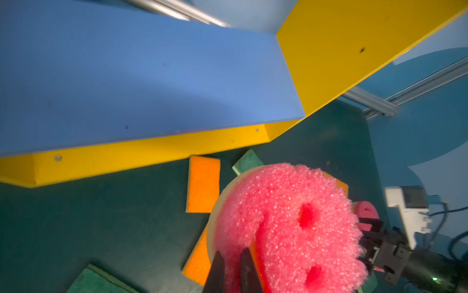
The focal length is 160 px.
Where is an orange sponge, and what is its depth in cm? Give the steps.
Location: (205, 167)
Edges: (188, 183), (218, 186)
Span in pixels = sqrt((218 - 188)**2 + (186 - 183)**2) = 30 px
Actual span ~ 6.7 cm
Depth = focal length * actual span / span in pixels = 160 * 6.7 / 30 = 35.7 cm
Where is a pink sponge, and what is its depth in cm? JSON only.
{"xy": [286, 208], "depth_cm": 9.7}
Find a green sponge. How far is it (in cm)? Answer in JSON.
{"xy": [93, 281], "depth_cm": 25.6}
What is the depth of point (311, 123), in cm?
58.6
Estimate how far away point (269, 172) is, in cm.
10.2
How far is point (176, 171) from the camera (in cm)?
36.3
